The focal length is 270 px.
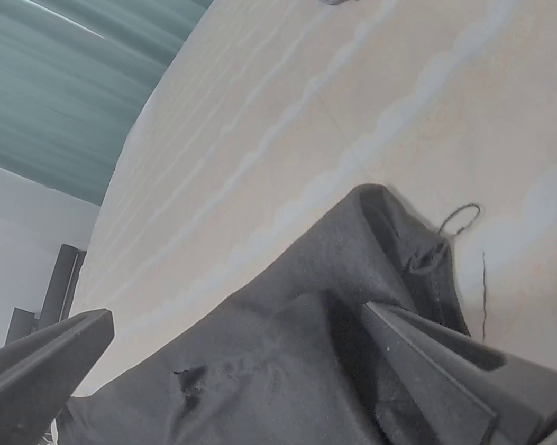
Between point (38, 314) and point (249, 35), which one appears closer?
point (249, 35)

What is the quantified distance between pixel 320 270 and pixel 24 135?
2.38 meters

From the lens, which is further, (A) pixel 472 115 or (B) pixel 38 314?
(B) pixel 38 314

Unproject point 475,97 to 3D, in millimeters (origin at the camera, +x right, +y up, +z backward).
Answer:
(89, 50, -101)

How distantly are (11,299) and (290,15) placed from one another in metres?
2.53

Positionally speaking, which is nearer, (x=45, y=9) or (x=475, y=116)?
(x=475, y=116)

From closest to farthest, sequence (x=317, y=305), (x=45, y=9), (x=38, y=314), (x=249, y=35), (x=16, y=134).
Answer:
(x=317, y=305) < (x=249, y=35) < (x=45, y=9) < (x=16, y=134) < (x=38, y=314)

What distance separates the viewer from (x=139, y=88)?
54.38 inches

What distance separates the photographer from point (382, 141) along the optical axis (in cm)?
13.4

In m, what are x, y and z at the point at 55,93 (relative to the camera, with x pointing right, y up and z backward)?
(-1.416, 0.791, -1.258)

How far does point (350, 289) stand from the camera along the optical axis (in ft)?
0.39

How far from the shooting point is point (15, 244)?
5.271 feet

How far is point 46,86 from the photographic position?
1199 millimetres

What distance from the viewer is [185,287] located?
0.799 feet

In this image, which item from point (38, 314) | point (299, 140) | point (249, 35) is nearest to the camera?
point (299, 140)

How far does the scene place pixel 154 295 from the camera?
294 mm

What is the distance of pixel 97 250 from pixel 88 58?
3.949 feet

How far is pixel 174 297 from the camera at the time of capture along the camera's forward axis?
25.5 centimetres

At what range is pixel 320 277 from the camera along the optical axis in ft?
0.42

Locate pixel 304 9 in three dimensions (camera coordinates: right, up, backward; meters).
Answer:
(0.036, 0.216, -0.233)

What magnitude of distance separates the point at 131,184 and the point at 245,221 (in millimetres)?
570

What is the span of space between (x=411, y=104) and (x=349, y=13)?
0.12 meters

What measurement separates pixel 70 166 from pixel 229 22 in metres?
2.10
